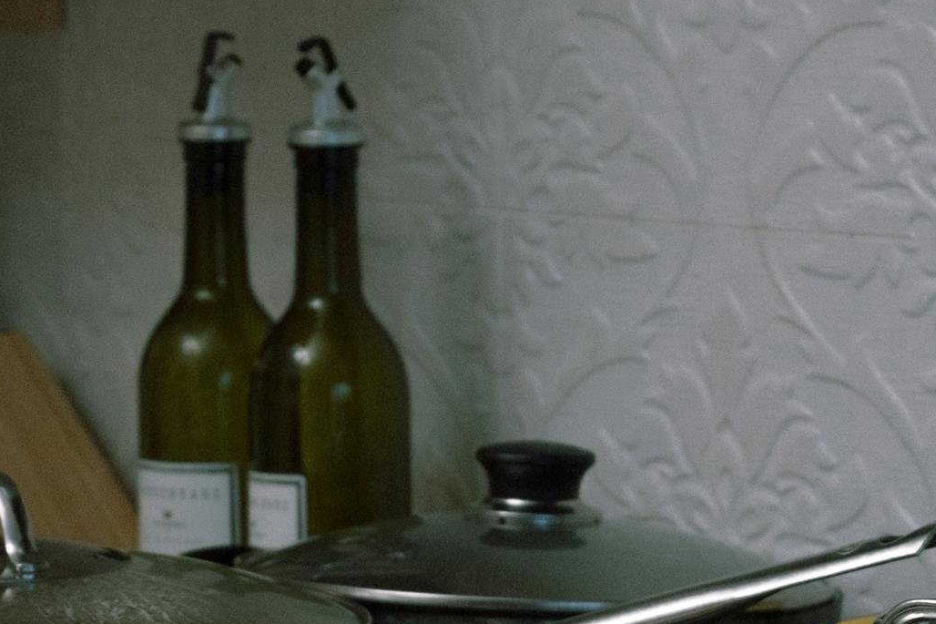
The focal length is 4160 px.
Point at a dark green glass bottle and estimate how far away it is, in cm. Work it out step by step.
Location: (206, 341)
Edge pixels: (187, 550), (224, 33)
Size in pixels = √((224 - 187)² + (550 - 33)²) = 518 px
Real size ≈ 23.6 cm
Depth = focal length · real size / size in pixels = 4160 · 23.6 / 518 = 189.5 cm
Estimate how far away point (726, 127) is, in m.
1.806
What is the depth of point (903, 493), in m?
1.771
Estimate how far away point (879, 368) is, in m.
1.767
